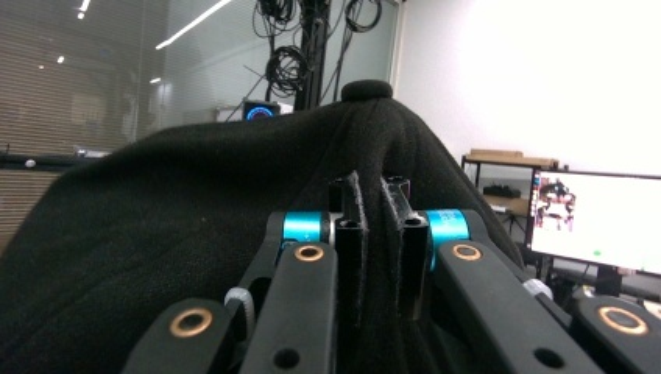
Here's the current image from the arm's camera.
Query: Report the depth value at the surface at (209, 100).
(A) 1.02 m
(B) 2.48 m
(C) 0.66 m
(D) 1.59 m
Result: B
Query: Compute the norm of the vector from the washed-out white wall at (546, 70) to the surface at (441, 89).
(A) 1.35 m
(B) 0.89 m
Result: B
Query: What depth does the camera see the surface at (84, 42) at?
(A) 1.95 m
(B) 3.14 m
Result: A
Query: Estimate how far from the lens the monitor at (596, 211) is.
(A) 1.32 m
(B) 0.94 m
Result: A
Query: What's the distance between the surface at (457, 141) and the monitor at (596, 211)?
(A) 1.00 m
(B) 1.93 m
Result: B
